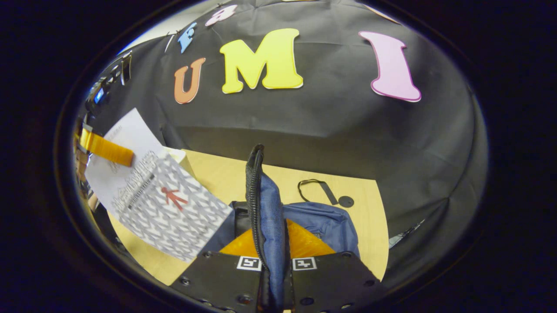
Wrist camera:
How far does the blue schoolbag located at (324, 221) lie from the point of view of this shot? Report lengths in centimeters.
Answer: Roughly 28.7 centimeters.
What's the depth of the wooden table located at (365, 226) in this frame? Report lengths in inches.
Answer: It's 12.4 inches away.
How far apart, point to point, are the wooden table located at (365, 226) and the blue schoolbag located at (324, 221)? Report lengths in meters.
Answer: roughly 0.168 meters
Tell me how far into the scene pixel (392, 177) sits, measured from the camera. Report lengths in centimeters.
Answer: The depth is 41.4 centimeters.
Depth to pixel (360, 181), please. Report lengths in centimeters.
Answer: That's 49.2 centimeters.
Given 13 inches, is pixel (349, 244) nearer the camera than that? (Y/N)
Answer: Y
